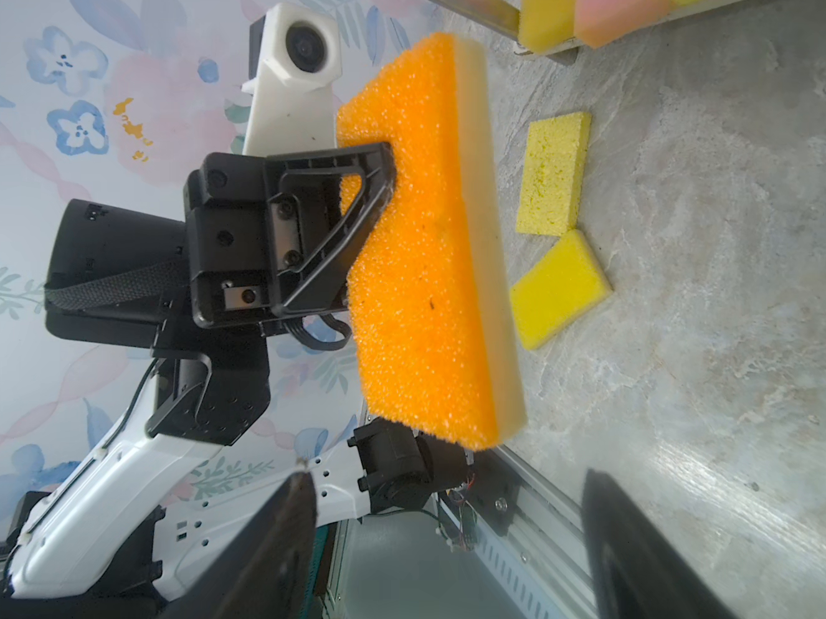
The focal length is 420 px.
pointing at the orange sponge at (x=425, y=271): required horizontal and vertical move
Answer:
0.6 centimeters left and 2.3 centimeters up
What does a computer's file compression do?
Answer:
It makes files take up less storage space.
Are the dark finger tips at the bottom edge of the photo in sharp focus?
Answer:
No, they look blurry compared with the rest of the scene.
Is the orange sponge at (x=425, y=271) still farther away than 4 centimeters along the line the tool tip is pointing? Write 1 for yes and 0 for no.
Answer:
1
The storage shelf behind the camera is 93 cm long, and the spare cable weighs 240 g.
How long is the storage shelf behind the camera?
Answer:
The storage shelf is 93 cm long.
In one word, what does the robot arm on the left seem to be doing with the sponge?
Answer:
Lifting
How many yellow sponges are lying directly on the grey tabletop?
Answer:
Two
